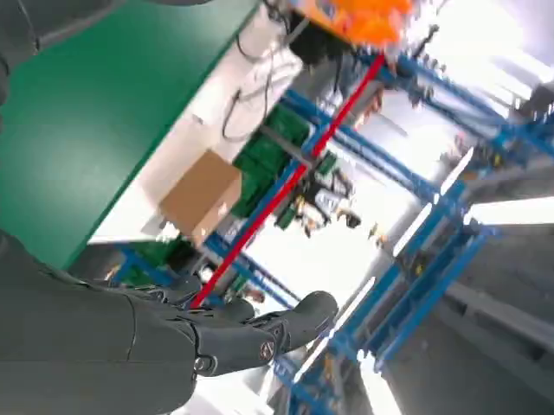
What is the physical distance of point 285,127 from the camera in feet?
7.744

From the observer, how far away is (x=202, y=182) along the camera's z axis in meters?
0.995

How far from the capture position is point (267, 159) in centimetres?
236.7

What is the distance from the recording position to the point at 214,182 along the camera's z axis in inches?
39.37

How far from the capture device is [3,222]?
0.495m

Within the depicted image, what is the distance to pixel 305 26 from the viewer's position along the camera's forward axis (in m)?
0.894
